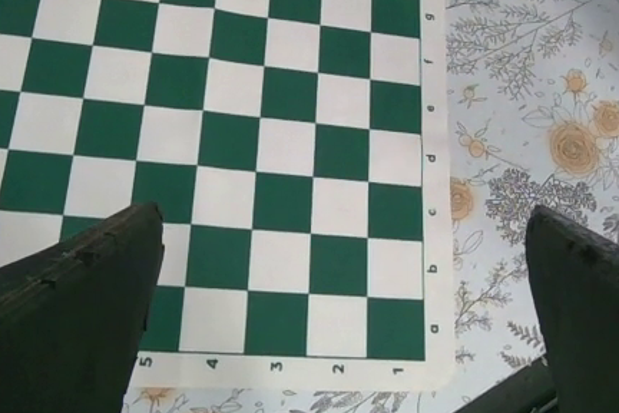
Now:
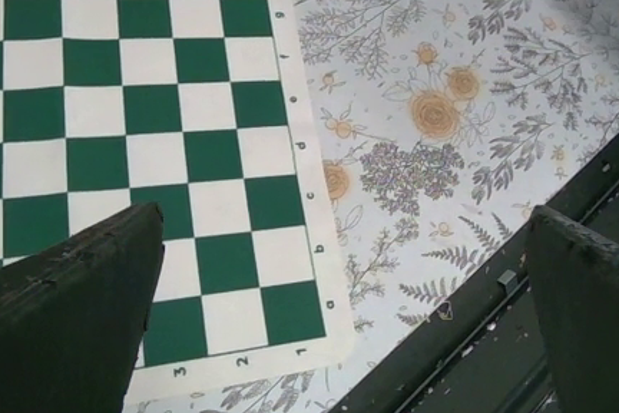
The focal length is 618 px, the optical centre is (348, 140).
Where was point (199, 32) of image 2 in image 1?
[347, 22]
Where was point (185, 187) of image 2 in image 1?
[310, 180]
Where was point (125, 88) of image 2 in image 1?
[266, 69]
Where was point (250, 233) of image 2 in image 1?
[366, 239]
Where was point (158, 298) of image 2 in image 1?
[266, 290]
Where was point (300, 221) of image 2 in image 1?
[418, 236]
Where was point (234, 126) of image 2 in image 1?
[367, 126]
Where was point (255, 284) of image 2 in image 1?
[363, 293]
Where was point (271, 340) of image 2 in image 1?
[370, 353]
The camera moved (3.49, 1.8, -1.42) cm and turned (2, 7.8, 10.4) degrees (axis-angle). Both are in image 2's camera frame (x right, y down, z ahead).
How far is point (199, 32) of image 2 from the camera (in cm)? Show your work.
Same point in image 1: (347, 22)
Lens distortion: small
With the camera's turn undone = (347, 22) rotated by (-2, -7.8, -10.4) degrees = (243, 53)
Parallax in x = 243 - 199 = 44 px
Pixels from centre = 243 - 348 = -105 px
Depth = (focal length × move right - pixels from centre × move ahead) / parallax = (618 × 3.49 - (-105) × (-1.42)) / 44 = (2156.82 - 149.1) / 44 = 2007.72 / 44 = 45.6 cm
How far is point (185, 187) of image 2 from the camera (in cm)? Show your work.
Same point in image 1: (310, 180)
Lens distortion: small
With the camera's turn undone = (310, 180) rotated by (-2, -7.8, -10.4) degrees = (235, 217)
Parallax in x = 235 - 185 = 50 px
Pixels from centre = 235 - 348 = -113 px
Depth = (focal length × move right - pixels from centre × move ahead) / parallax = (618 × 3.49 - (-113) × (-1.42)) / 50 = (2156.82 - 160.46) / 50 = 1996.36 / 50 = 39.9 cm
